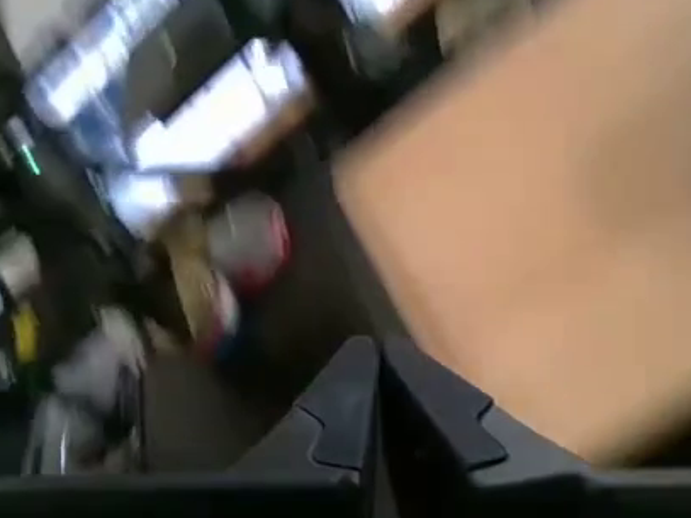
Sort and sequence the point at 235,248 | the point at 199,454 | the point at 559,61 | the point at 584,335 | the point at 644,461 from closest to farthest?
the point at 644,461 → the point at 584,335 → the point at 559,61 → the point at 199,454 → the point at 235,248

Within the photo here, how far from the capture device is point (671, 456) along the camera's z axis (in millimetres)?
146

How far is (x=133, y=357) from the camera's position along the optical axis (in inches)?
23.77

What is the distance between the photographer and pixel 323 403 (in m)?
0.073

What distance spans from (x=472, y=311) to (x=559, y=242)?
39 millimetres

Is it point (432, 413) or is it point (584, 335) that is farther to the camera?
point (584, 335)

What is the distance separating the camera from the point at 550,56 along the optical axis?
0.823ft

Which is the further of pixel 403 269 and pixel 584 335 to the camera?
pixel 403 269

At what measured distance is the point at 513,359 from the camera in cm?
18.0

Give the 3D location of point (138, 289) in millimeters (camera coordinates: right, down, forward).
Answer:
(-180, 27, 471)

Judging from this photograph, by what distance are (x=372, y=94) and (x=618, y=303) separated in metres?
0.508

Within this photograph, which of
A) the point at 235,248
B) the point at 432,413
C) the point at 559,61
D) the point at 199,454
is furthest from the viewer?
the point at 235,248

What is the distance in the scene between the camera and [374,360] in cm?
8.9

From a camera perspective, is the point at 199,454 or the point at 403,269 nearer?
the point at 403,269

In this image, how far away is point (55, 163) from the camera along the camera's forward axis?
44.5 cm

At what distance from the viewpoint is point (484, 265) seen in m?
0.207

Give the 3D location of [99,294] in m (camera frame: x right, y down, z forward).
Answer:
(-0.209, 0.030, 0.460)

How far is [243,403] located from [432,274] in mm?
302

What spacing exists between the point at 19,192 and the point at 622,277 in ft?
1.400

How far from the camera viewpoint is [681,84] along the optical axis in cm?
20.3

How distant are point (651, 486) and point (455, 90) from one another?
0.265m

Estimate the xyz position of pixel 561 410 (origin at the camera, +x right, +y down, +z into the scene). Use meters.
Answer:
(0.063, 0.044, 0.162)

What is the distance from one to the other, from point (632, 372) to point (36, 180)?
43.1 cm
